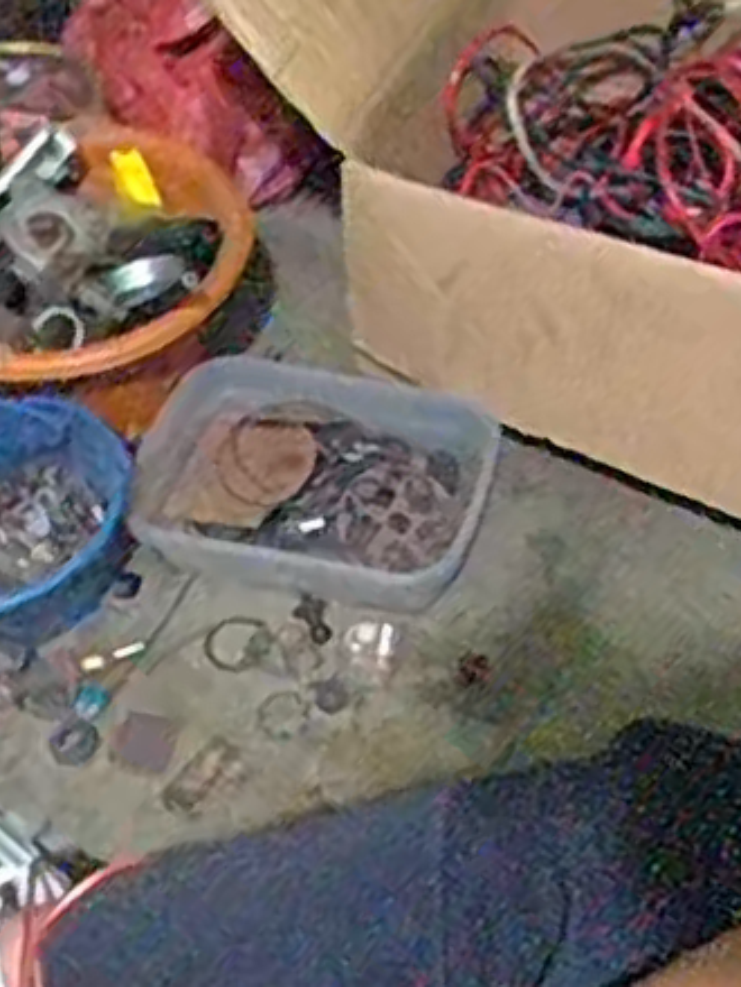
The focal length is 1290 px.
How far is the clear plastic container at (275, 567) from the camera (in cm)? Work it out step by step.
Endpoints: (140, 443), (483, 513)
Physical span ~ 25.5 cm
Apparent span = sqrt((483 - 140)**2 + (513 - 443)**2) = 350 px
Depth = focal length * physical span / apparent span = 1290 * 25.5 / 350 = 94.0 cm
